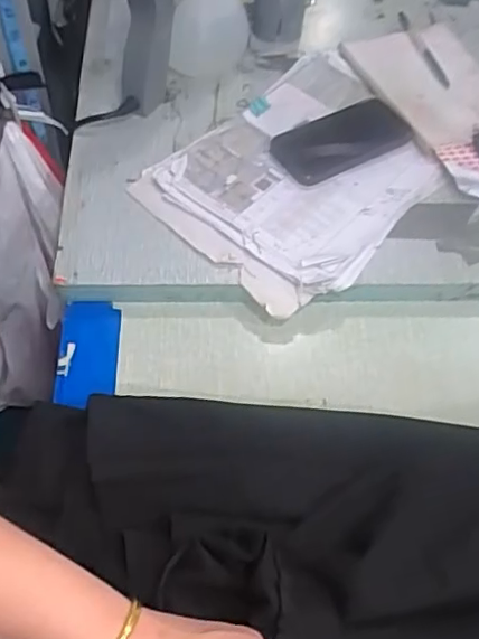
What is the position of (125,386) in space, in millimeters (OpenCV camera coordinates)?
(-99, 59, 561)

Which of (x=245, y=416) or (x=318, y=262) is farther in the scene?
(x=318, y=262)

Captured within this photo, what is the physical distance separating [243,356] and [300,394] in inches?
2.51

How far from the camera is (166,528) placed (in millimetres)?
463

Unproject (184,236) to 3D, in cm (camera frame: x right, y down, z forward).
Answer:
(-5.3, -7.9, 61.5)

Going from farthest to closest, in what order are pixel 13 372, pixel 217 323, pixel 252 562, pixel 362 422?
pixel 13 372 → pixel 217 323 → pixel 362 422 → pixel 252 562

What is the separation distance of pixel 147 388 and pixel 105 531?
0.13 meters

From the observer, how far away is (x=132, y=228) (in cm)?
62.3

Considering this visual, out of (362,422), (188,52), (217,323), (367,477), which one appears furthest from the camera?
(188,52)

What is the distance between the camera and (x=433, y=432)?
53.0 cm

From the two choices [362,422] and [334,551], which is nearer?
[334,551]

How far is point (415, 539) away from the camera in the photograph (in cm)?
43.5

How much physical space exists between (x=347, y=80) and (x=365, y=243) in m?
0.25

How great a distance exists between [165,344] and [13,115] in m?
0.27

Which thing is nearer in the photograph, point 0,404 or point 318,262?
point 318,262

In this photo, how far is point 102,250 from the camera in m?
0.60

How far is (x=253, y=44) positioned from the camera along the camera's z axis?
29.94 inches

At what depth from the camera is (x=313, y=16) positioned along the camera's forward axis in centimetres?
84.3

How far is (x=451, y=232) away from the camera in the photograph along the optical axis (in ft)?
2.11

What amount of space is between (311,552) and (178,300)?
0.870 feet

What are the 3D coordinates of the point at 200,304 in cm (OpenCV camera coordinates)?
(-3.7, -1.4, 61.3)

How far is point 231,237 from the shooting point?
61.6cm

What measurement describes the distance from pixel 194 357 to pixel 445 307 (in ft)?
0.84
